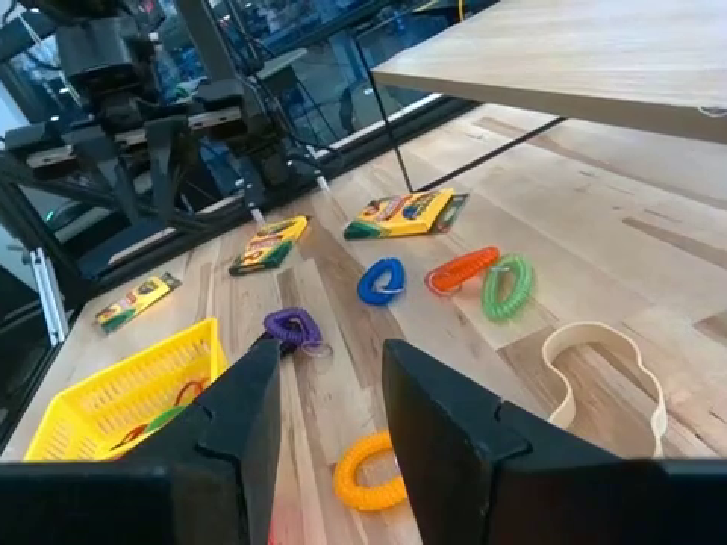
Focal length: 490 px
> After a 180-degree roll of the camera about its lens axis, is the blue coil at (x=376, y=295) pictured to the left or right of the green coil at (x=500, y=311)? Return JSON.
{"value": "right"}
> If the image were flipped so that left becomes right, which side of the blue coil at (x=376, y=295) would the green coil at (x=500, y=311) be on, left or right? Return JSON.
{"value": "left"}
